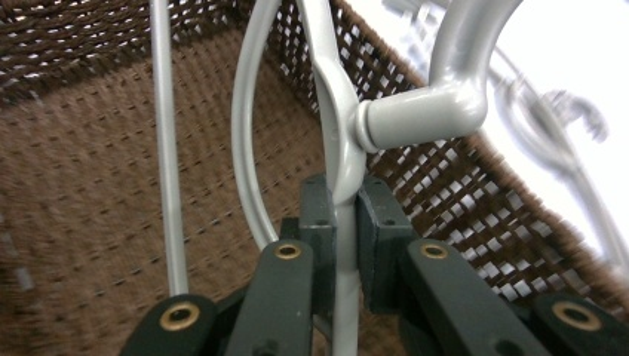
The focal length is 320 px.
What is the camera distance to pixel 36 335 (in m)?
0.18

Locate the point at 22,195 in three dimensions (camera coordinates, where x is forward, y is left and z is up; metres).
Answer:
(0.216, 0.198, -0.011)

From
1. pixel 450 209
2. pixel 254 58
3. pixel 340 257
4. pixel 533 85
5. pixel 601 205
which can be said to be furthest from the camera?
pixel 533 85

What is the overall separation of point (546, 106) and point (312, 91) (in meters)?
0.29

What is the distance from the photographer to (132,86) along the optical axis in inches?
10.59

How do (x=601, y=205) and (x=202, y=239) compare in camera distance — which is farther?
(x=601, y=205)

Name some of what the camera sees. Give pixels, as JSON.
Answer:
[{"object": "grey hanger", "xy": [327, 111]}]

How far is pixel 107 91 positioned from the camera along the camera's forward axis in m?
0.26

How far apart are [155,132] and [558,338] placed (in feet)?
0.89

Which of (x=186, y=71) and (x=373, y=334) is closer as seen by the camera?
(x=373, y=334)

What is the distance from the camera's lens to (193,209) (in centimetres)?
23.5

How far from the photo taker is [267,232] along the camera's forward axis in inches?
5.49

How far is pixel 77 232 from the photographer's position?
21.3 cm

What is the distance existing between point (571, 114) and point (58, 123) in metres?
0.52

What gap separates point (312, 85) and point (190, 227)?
150 mm

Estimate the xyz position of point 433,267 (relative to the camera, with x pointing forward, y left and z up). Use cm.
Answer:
(6.6, -2.4, -1.8)

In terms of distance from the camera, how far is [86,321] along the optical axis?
19.3 cm

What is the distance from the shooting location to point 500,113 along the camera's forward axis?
351 millimetres
